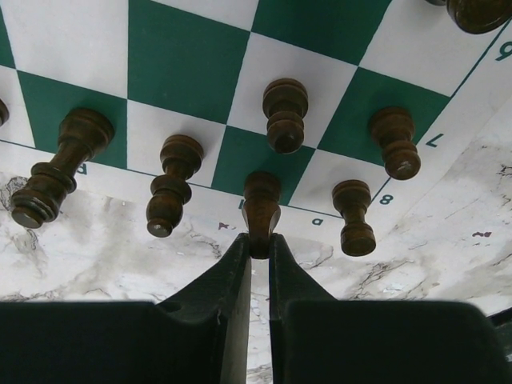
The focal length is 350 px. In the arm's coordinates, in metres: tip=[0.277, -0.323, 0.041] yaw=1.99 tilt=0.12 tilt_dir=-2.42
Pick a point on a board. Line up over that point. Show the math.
Board: pixel (177, 56)
Where the gripper would land: (264, 201)
Gap right in the image ≈ -0.027 m
Gap up in the image ≈ 0.070 m
Image right, in the arm's axes = (cos(yaw), sin(yaw)) = (cos(1.99), sin(1.99)) = (-0.407, 0.913)
Image up, in the arm's axes = (-sin(yaw), cos(yaw)) = (-0.913, -0.407)
Move = gap right × image right + gap up × image up = -0.027 × (-0.407, 0.913) + 0.070 × (-0.913, -0.407) = (-0.053, -0.053) m
New position = tip + move = (0.277, -0.323) + (-0.053, -0.053) = (0.224, -0.376) m
Distance to move = √((-0.053)² + (-0.053)²) = 0.075 m
Lined up already (within 0.02 m)? 0.075 ≥ 0.02, so no
